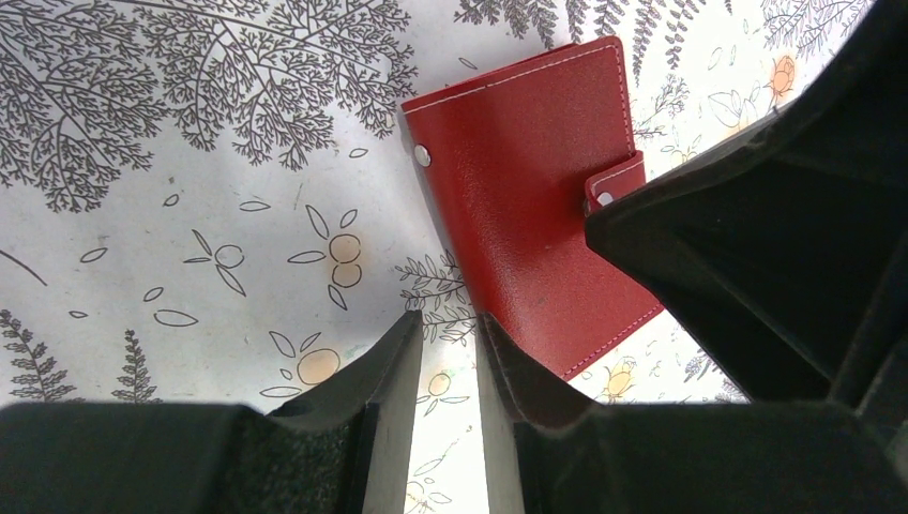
Determine whether the wallet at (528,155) is within 10 centimeters of the end-effector fingertips.
(A) No
(B) Yes
Answer: (B)
